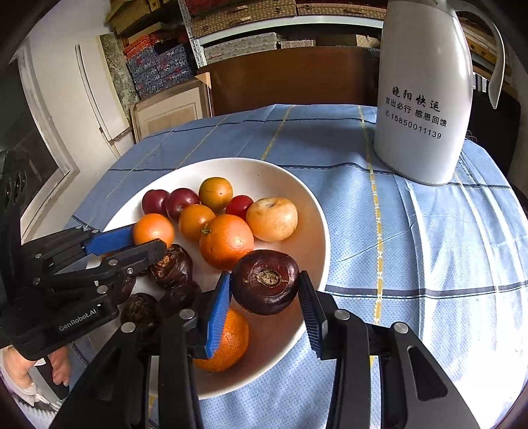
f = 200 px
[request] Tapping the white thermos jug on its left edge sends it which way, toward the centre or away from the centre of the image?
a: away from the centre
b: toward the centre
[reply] a
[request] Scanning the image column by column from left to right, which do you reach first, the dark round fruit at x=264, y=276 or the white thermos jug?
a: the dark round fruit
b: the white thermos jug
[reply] a
